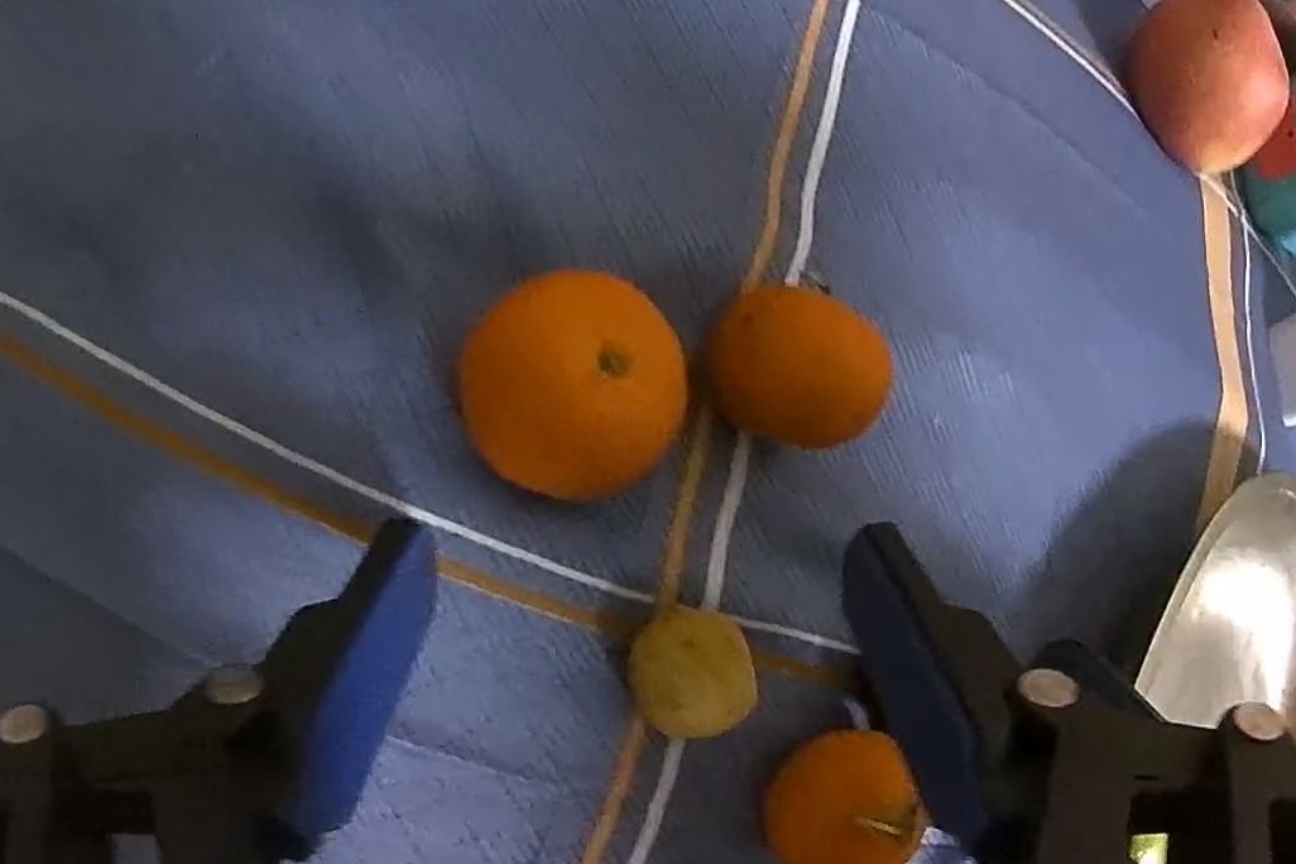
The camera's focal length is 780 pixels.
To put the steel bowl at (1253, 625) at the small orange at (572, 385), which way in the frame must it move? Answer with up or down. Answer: up
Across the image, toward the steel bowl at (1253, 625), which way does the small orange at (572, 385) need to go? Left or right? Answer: right
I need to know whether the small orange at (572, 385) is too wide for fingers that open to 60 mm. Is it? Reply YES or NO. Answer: NO
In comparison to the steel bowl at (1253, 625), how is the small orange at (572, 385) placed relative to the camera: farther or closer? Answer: closer
